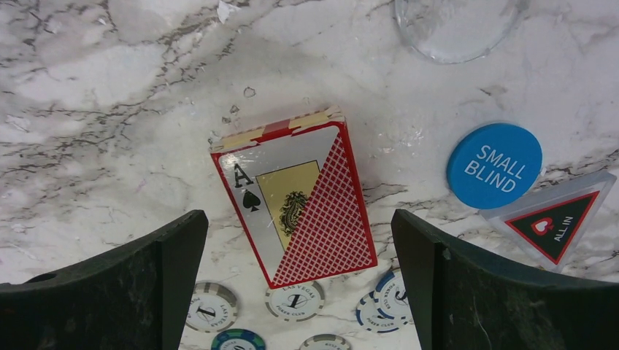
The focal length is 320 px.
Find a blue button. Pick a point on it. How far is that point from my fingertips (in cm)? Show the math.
Where the fingertips would meet: at (300, 217), depth ~ 14.9 cm
Blue button: at (495, 160), depth ~ 17.1 cm
Forward = object depth - fingertip depth = 17.1 - 14.9 = 2.2 cm
Right of the fingertips ~ 10.5 cm
Down from the fingertips ~ -2.8 cm
Straight-line distance = sqrt(forward**2 + right**2 + down**2) = sqrt(2.2**2 + 10.5**2 + (-2.8)**2) = 11.1 cm
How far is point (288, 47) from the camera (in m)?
0.150
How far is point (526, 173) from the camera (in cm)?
17.4
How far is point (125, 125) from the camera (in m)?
0.164
